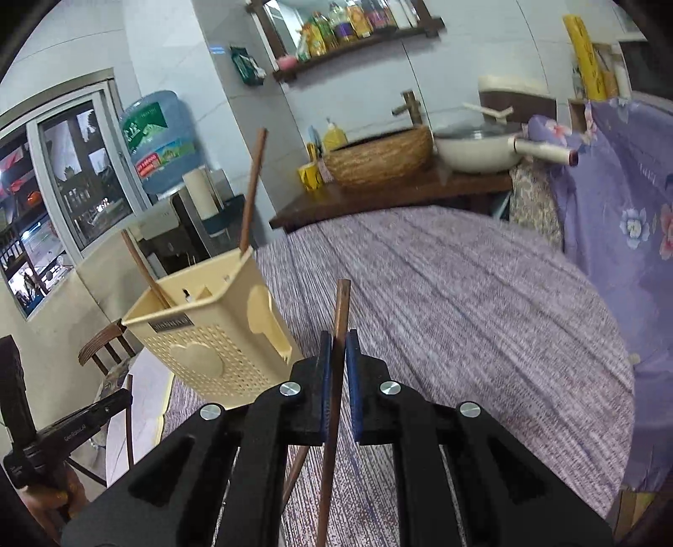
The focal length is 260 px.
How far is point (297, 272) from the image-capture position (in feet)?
1.57

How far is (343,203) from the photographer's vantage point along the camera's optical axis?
761 mm

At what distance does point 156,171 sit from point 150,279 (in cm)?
74.3

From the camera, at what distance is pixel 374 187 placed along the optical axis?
0.76 m

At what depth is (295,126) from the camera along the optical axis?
1.08 metres

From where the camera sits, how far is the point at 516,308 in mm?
238

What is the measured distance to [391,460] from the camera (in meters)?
0.16

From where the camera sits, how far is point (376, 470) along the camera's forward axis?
0.529ft

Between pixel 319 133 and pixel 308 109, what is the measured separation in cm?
13.3

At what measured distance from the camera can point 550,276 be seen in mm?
249

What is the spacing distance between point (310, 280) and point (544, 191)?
25.42 inches

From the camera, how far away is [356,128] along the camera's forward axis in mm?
1020

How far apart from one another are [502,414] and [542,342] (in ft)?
0.29

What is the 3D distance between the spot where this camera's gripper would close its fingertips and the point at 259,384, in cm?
12.5

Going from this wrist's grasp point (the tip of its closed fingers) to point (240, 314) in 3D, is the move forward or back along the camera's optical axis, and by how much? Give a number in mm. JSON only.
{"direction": "forward", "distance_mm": 40}

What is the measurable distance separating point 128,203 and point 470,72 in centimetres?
153.6

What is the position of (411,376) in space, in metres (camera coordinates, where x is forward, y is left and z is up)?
(0.228, -0.072, -0.101)

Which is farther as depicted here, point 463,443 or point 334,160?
point 334,160

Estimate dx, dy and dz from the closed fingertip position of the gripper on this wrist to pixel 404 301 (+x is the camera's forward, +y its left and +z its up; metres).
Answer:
(0.191, -0.084, -0.001)

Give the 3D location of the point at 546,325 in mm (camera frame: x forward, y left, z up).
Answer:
(204, -222, -56)

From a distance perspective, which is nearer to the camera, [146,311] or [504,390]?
[504,390]

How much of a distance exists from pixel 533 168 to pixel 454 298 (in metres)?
0.53

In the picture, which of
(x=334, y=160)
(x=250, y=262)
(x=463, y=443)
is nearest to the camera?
(x=463, y=443)

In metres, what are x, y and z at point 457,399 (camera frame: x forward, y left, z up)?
(0.189, -0.106, -0.111)

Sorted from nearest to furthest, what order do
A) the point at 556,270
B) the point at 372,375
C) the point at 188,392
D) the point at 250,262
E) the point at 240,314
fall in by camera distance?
1. the point at 372,375
2. the point at 240,314
3. the point at 250,262
4. the point at 556,270
5. the point at 188,392

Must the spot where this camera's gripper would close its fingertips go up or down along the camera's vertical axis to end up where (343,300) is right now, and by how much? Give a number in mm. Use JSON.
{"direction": "up", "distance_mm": 20}

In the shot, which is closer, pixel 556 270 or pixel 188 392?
pixel 556 270
